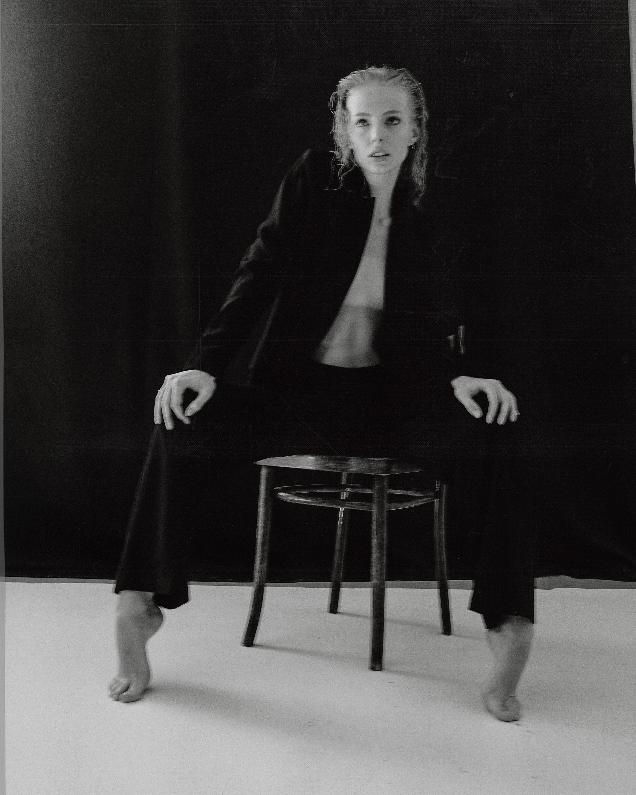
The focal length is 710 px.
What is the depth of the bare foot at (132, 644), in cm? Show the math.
Edge pixels: (141, 591), (130, 702)
True size ≈ 23.9 cm
Size in the image = √((141 - 130)² + (702 - 591)²) = 112 px
Distance = focal length · true size / size in the image = 710 · 23.9 / 112 = 151.5 cm
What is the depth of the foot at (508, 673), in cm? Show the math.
Edge pixels: (514, 615), (496, 718)
True size ≈ 21.3 cm
Size in the image = √((514 - 496)² + (718 - 615)²) = 105 px
Distance = focal length · true size / size in the image = 710 · 21.3 / 105 = 144.0 cm
